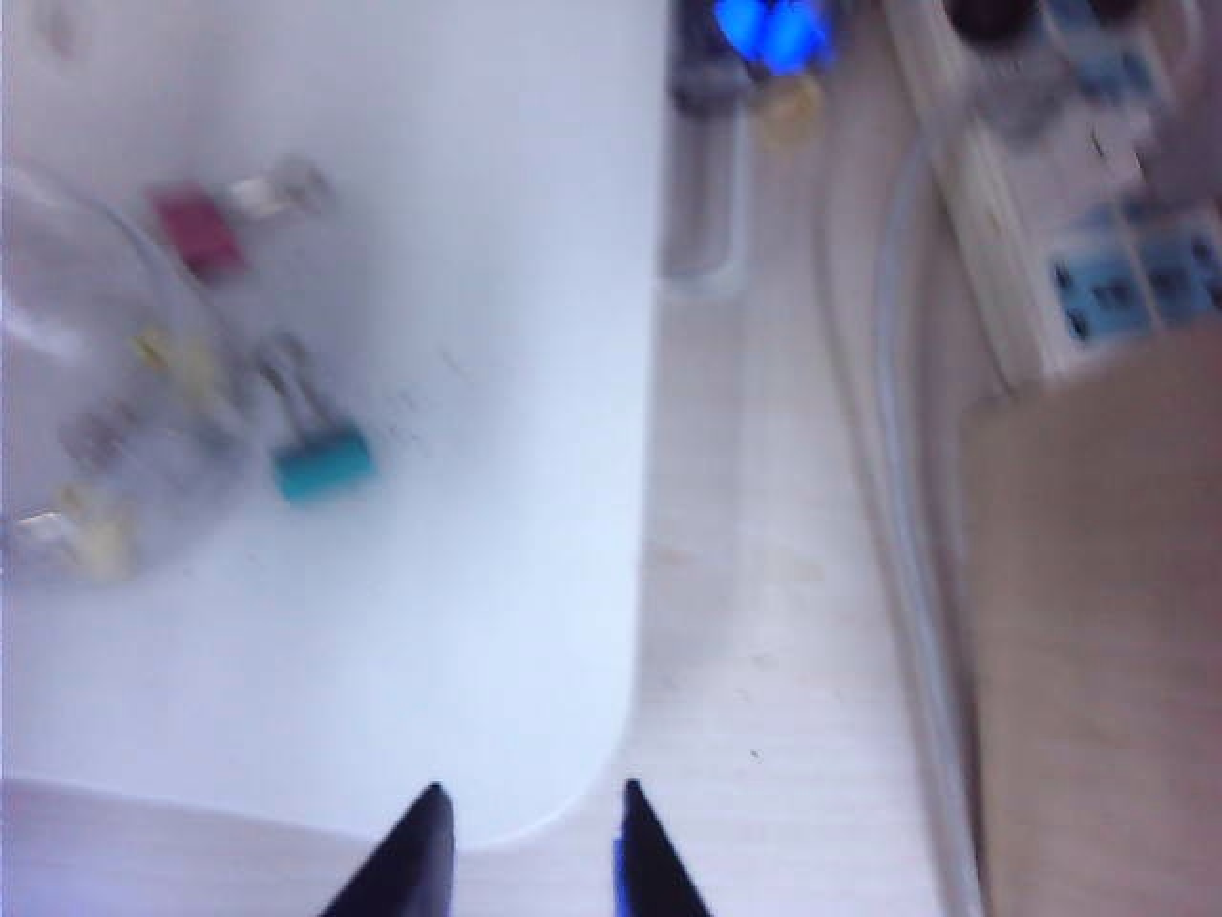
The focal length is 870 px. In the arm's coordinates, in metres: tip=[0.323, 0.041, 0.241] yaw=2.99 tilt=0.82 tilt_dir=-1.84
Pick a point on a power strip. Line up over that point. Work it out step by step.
Power strip: at (1051, 249)
Where the gripper would land: (524, 730)
Error right in the picture: about 0.194 m
Error up in the picture: about 0.181 m
Picture right, in the arm's axes = (cos(yaw), sin(yaw)) = (cos(2.99), sin(2.99)) = (-0.989, 0.151)
Picture up, in the arm's axes = (-sin(yaw), cos(yaw)) = (-0.151, -0.989)
Move = error right * picture right + error up * picture up = 0.194 * (-0.989, 0.151) + 0.181 * (-0.151, -0.989) = (-0.219, -0.150) m
Target = tip + move = (0.323, 0.041) + (-0.219, -0.150) = (0.104, -0.109) m
Length of the move = sqrt((-0.219)^2 + (-0.150)^2) = 0.265 m
Lined up already (within 0.02 m)? 0.265 >= 0.02, so no
